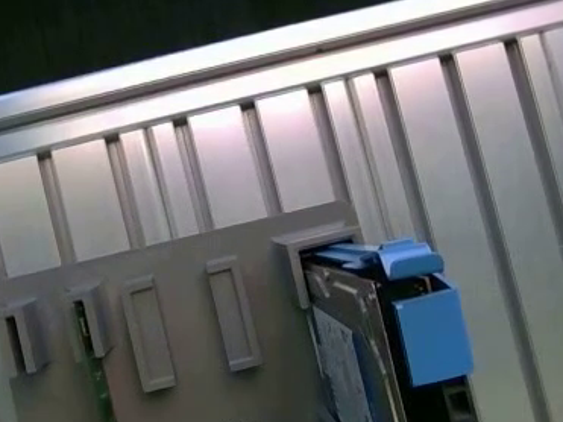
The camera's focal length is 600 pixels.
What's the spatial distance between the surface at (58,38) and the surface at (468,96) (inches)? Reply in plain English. The distance is about 40.1 in.
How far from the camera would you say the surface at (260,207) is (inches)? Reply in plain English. Close to 13.3 in.
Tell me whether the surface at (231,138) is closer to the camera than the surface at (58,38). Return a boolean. true
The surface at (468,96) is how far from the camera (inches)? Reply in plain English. 14.0 in, roughly.
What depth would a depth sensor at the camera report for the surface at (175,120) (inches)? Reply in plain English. Somewhere near 13.3 in.
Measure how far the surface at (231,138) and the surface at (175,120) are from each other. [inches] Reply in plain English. Around 1.3 in, point to point.
